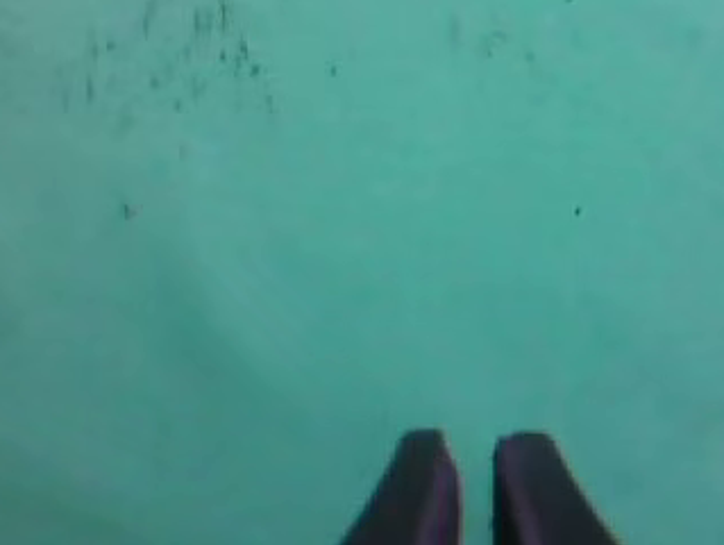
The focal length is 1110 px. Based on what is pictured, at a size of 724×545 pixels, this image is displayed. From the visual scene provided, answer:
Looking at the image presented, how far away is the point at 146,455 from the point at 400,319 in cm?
7.0

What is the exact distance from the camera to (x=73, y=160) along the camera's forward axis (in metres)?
0.311

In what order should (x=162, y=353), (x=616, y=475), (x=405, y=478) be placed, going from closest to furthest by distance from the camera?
(x=405, y=478) < (x=616, y=475) < (x=162, y=353)

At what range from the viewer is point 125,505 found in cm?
28.4

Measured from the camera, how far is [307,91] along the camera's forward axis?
1.015 feet

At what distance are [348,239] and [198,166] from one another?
0.152 ft

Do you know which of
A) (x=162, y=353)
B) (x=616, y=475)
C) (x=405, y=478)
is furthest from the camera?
(x=162, y=353)

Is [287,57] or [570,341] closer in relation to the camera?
[570,341]

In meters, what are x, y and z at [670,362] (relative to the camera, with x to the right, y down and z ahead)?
(0.077, 0.023, 0.276)

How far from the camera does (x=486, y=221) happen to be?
29.2 centimetres

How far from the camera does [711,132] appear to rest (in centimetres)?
29.2

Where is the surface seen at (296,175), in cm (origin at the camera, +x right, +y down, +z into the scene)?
(-1.8, -2.6, 30.2)

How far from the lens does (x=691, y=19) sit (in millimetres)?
302

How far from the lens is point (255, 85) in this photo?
311mm

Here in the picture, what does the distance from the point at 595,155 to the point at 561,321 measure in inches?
1.84

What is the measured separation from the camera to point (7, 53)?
0.323 m

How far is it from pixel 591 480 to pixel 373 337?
6.5 centimetres

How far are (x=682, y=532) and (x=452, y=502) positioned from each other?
7.07 inches

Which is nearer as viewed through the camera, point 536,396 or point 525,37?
point 536,396

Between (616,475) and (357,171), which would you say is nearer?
(616,475)

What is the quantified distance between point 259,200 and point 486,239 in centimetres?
6.2

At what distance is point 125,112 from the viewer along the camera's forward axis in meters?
0.314

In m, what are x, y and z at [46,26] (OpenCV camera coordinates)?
(-0.089, -0.070, 0.324)
